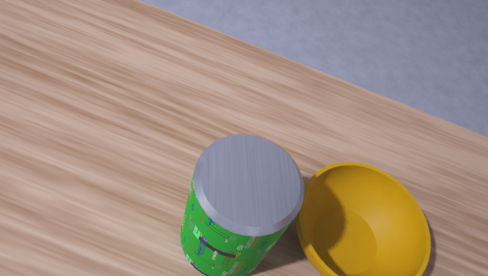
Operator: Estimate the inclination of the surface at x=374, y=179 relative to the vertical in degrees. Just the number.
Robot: 12
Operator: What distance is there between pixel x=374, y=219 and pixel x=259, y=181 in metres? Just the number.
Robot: 0.170
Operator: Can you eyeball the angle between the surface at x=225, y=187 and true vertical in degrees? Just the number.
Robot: 90
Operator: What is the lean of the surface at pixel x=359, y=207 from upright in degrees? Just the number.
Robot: 47
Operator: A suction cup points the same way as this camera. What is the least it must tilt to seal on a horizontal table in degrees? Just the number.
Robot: 35
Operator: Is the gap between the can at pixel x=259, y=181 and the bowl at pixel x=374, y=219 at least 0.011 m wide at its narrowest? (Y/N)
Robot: Y
